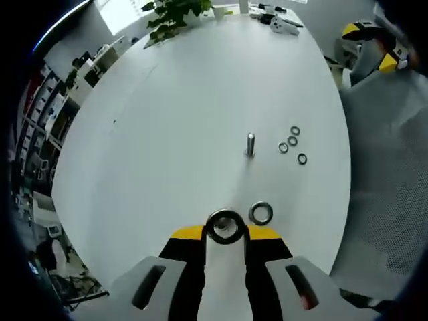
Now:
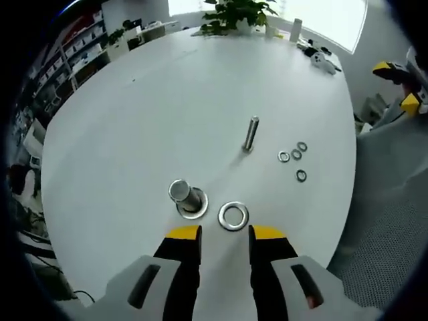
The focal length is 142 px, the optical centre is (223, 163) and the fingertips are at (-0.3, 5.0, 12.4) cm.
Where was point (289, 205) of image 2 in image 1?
[300, 189]
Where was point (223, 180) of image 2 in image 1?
[243, 188]
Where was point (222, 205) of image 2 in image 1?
[249, 208]
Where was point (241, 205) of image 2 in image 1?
[264, 203]
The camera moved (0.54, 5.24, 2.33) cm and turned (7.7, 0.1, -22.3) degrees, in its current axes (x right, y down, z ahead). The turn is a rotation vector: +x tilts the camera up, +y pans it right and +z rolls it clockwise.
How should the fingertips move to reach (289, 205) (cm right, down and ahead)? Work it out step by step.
Match in image 1: (300, 189)
Lens distortion: too large to triangulate
Estimated depth ~ 16.7 cm
Right of the camera ~ 8.7 cm
Down from the camera ~ 5.6 cm
Offset = (right, down, depth) - fingertips = (8.7, 5.6, 16.7) - (-0.3, 5.0, 12.4) = (9.0, 0.6, 4.3) cm
Would the fingertips close on that exact spot? no
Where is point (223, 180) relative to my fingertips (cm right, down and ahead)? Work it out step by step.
Match in image 1: (243, 188)
Lens distortion: small
Corrected for the turn = (243, 188) rotated by (-7.7, -0.1, 22.3) degrees = (228, 214)
Disparity in y = 214 - 180 = 34 px
Pixels from centre = 214 - 163 = 51 px
Depth = (focal length * move down - pixels from centre * move ahead) / disparity = (142 * 5.24 - 51 * 2.33) / 34 = (744.08 - 118.83) / 34 = 625.25 / 34 = 18.4 cm
Right of the camera = (x - centre x) * depth / focal length = (223 - 223) * 18.4 / 142 = 0.0 cm
Down from the camera = (y - centre y) * depth / focal length = (180 - 163) * 18.4 / 142 = 2.2 cm
Offset = (right, down, depth) - fingertips = (0.0, 2.2, 18.4) - (-0.3, 5.0, 12.4) = (0.3, -2.8, 6.0) cm
Would the fingertips close on that exact spot? no
